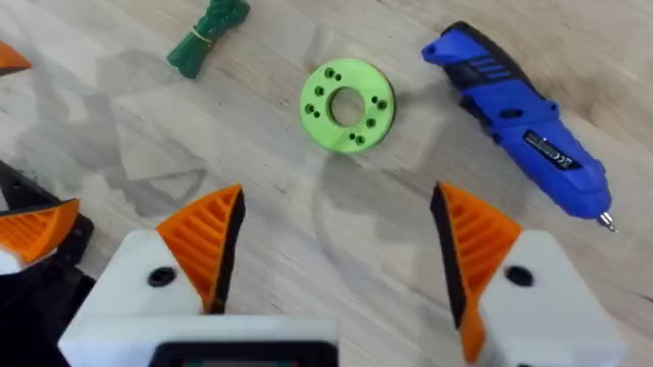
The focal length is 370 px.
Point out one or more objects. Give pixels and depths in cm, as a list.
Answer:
- dark green vegetable [208,37]: 36.7 cm
- blue screwdriver [520,116]: 30.7 cm

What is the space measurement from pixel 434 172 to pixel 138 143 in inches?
12.91

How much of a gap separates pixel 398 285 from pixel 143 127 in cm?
33.1

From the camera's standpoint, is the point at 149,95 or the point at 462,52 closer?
the point at 462,52

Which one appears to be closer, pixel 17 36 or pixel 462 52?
pixel 462 52

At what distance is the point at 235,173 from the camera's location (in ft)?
1.34

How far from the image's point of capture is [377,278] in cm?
40.0

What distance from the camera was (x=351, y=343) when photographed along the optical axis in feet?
1.38

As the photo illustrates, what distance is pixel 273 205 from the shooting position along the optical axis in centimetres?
40.7

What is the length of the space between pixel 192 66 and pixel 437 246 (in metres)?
0.31

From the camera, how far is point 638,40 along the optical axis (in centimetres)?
31.4

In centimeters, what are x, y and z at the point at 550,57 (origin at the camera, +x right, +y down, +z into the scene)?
(19.3, -10.6, 32.9)

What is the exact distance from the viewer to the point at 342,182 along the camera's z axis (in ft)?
1.27

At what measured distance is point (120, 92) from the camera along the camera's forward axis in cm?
41.7

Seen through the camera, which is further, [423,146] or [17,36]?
[17,36]

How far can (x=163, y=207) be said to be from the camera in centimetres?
43.5

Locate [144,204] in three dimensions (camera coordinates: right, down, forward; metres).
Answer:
(-0.220, 0.032, 0.439)

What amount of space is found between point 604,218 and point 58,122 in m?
0.59
